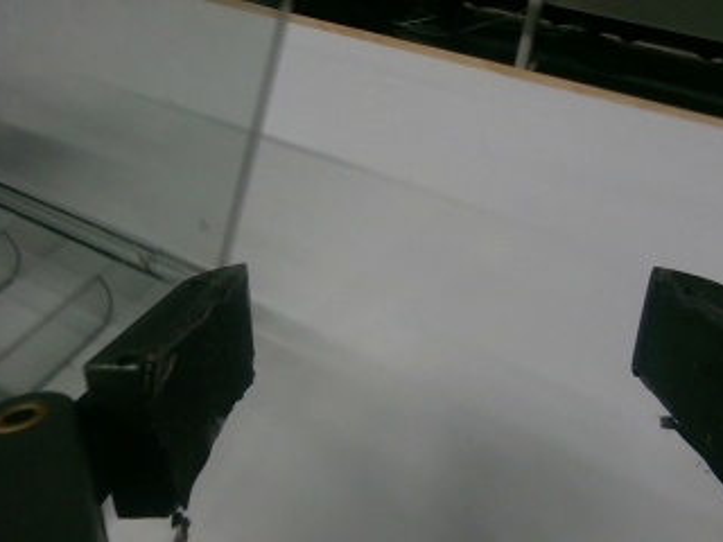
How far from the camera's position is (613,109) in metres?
0.350

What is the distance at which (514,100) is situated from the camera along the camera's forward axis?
0.359 meters

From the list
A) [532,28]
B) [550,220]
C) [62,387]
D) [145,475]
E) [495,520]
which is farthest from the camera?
[532,28]

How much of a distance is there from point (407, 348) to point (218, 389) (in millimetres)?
142

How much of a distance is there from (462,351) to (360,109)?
0.205 metres

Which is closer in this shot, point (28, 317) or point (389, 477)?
point (389, 477)

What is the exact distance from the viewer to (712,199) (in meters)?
0.282

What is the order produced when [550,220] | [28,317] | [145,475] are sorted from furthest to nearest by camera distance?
[550,220]
[28,317]
[145,475]

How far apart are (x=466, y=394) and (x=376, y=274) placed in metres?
0.075

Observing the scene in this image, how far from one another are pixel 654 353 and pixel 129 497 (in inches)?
3.44

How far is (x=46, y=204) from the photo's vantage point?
213 millimetres

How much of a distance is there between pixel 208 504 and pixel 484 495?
9.8 centimetres

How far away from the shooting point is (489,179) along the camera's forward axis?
0.295 meters

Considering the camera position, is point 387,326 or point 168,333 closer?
point 168,333

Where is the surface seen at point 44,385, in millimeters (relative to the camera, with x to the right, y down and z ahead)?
(-127, 46, 206)

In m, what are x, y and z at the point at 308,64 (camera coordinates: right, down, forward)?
(-0.041, -0.165, 0.394)

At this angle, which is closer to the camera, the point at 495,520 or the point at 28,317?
the point at 495,520

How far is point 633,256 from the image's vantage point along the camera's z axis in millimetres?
253

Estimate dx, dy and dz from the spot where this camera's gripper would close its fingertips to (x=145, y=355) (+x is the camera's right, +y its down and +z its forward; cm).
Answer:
(-4.4, 0.4, -4.7)

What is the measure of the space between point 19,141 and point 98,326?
88 mm

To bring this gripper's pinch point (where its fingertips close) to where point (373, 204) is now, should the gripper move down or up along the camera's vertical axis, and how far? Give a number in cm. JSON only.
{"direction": "up", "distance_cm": 4.4}

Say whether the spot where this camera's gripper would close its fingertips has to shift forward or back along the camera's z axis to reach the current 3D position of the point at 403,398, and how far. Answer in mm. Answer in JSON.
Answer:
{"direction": "forward", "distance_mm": 90}

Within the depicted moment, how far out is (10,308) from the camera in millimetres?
232

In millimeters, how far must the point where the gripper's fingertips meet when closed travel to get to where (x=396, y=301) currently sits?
123

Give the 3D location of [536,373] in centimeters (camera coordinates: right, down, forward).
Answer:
(7.6, 4.4, 20.7)

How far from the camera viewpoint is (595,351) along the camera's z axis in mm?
214

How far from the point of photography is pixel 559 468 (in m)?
0.181
